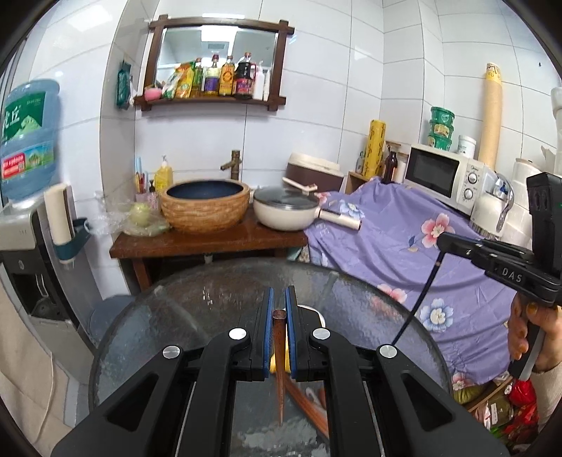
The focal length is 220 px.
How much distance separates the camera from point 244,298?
1.701ft

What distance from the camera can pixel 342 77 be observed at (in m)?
1.011

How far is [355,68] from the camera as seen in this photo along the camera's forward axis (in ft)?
3.262

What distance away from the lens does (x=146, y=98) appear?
696 millimetres

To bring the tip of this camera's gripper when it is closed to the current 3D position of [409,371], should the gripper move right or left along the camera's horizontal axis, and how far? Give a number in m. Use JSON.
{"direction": "right", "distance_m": 0.042}

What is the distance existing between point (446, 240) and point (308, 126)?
44.71 inches

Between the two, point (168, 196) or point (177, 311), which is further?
point (168, 196)

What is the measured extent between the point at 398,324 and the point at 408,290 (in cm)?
31.4

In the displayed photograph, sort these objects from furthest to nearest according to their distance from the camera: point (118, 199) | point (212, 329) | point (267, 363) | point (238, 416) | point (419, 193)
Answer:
point (419, 193) > point (118, 199) > point (212, 329) > point (238, 416) > point (267, 363)

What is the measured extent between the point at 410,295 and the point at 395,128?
1.003 m

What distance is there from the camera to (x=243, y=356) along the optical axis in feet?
0.232

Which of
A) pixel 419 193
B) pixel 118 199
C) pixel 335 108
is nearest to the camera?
pixel 118 199

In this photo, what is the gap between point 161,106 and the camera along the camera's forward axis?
2.658 ft

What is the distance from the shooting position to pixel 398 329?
1.461 feet

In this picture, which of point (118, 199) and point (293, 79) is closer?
point (118, 199)

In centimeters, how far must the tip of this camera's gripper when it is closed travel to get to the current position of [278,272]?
51.2

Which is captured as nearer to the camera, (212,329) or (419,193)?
(212,329)

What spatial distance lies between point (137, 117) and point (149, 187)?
1.271 ft

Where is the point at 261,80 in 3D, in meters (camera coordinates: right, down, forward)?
(-0.097, -0.760, 0.848)

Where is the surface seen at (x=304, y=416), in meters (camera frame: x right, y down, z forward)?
(0.039, 0.297, 0.264)

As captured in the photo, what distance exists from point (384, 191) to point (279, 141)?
0.627m

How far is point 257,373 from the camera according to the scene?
0.065 m

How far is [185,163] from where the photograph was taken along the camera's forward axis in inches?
39.09

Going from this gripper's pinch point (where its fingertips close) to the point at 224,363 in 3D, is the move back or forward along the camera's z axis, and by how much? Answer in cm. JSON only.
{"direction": "back", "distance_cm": 6.8}

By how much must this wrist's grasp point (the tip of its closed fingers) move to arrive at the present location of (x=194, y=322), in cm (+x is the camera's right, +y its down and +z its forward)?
(-19.3, 15.5, 29.7)

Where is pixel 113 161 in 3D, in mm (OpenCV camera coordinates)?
(-667, -298, 627)

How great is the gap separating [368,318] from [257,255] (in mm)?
534
